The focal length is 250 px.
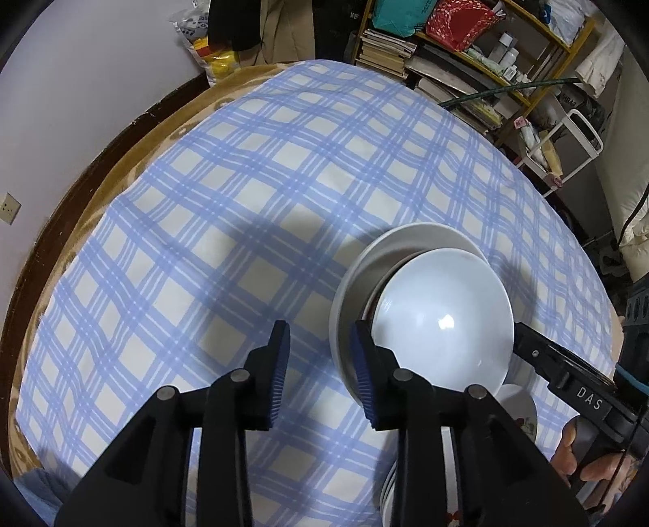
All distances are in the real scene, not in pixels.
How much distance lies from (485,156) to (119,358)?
0.504 meters

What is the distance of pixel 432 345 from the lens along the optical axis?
15.3cm

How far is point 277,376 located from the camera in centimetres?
8.3

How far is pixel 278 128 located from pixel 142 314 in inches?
9.04

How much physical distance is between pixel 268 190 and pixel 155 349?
166 millimetres

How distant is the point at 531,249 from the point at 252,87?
45.8 centimetres

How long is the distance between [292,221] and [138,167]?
0.209m

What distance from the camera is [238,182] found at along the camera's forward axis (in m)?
0.215

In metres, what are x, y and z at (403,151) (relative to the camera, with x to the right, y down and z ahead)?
(0.095, -0.129, 0.258)

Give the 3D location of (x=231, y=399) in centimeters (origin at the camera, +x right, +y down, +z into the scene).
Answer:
(-2.7, 4.0, 6.3)

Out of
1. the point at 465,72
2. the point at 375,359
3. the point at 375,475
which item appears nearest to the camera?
the point at 375,359

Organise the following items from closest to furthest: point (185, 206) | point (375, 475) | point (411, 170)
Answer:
point (375, 475) → point (185, 206) → point (411, 170)

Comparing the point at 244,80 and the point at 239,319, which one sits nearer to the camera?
the point at 239,319

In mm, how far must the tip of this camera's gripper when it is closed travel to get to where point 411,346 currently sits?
65

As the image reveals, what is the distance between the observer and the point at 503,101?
615mm

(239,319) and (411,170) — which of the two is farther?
(411,170)

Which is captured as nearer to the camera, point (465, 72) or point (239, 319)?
point (239, 319)

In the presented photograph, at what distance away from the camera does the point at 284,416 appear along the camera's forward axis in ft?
0.520

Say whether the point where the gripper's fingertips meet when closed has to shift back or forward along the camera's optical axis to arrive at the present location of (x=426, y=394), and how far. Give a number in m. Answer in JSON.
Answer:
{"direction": "back", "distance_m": 0.065}

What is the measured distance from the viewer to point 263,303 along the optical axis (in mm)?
182

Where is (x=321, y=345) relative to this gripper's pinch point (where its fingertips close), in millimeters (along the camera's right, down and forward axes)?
(0, 26, 47)

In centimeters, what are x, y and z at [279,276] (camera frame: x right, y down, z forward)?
(-3.2, 1.0, 18.9)

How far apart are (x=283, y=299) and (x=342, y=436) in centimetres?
11.9

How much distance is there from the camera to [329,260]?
198 millimetres

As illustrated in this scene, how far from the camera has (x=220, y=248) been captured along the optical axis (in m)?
0.191

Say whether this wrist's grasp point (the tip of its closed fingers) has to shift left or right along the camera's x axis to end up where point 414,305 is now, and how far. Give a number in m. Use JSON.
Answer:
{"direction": "right", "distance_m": 0.059}

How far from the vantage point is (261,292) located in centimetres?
18.4
